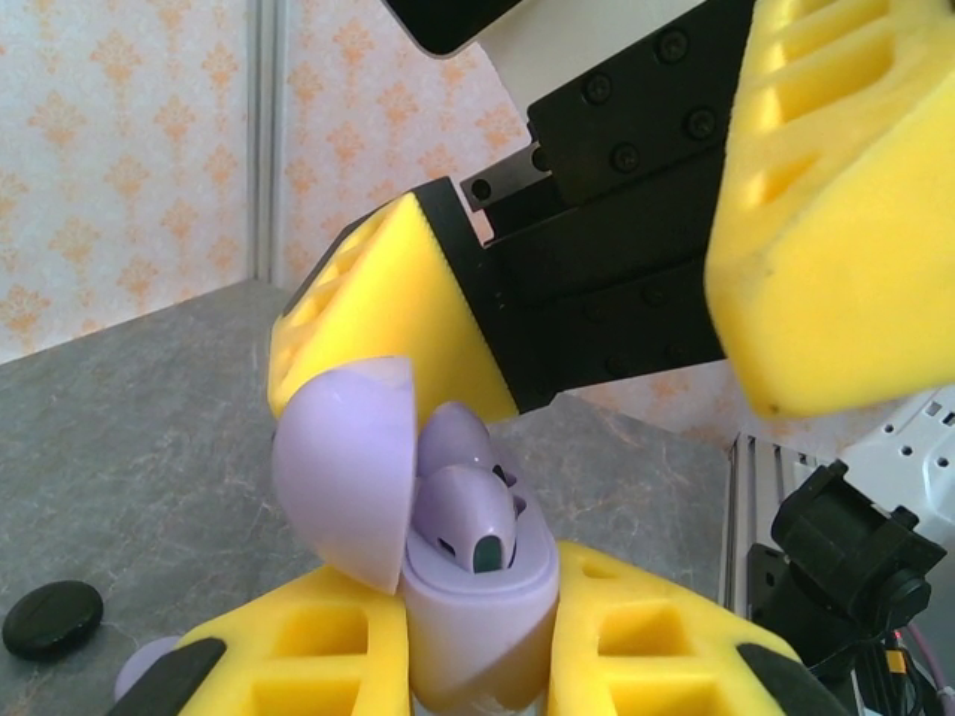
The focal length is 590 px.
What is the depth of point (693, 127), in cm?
11.1
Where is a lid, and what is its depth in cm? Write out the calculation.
Pixel: (346, 433)
Edge pixels: (343, 367), (343, 572)
Apparent span = 572 - 367 = 205 px
Actual span ~ 2.5 cm
Depth = focal length * actual span / apparent span = 590 * 2.5 / 205 = 7.2 cm
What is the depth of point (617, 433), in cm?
67.4
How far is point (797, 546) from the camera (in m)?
0.39
